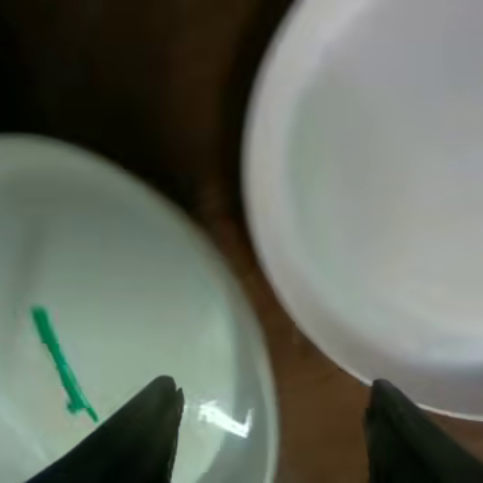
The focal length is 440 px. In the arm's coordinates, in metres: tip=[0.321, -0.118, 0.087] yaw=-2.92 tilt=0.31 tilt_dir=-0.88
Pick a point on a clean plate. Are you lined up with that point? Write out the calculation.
Clean plate: at (475, 201)
Where the gripper would land: (300, 291)
Gap right in the image ≈ 0.068 m
Gap up in the image ≈ 0.038 m
Image right, in the arm's axes = (cos(yaw), sin(yaw)) = (cos(-2.92), sin(-2.92)) = (-0.976, -0.220)
Image up, in the arm's axes = (-sin(yaw), cos(yaw)) = (0.220, -0.976)
Move = gap right × image right + gap up × image up = 0.068 × (-0.976, -0.220) + 0.038 × (0.220, -0.976) = (-0.058, -0.052) m
Target = tip + move = (0.321, -0.118) + (-0.058, -0.052) = (0.263, -0.170) m
Length of the move = √((-0.058)² + (-0.052)²) = 0.078 m
Lined up (within 0.02 m)? 0.078 ≥ 0.02, so no
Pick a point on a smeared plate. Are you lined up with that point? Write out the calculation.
Smeared plate: at (46, 309)
Where the gripper would land: (300, 291)
Gap right in the image ≈ -0.119 m
Gap up in the image ≈ -0.015 m
Image right, in the arm's axes = (cos(yaw), sin(yaw)) = (cos(-2.92), sin(-2.92)) = (-0.976, -0.220)
Image up, in the arm's axes = (-sin(yaw), cos(yaw)) = (0.220, -0.976)
Move = gap right × image right + gap up × image up = -0.119 × (-0.976, -0.220) + (-0.015) × (0.220, -0.976) = (0.113, 0.041) m
Target = tip + move = (0.321, -0.118) + (0.113, 0.041) = (0.434, -0.077) m
Length of the move = √(0.113² + 0.041²) = 0.120 m
Lined up (within 0.02 m)? 0.120 ≥ 0.02, so no
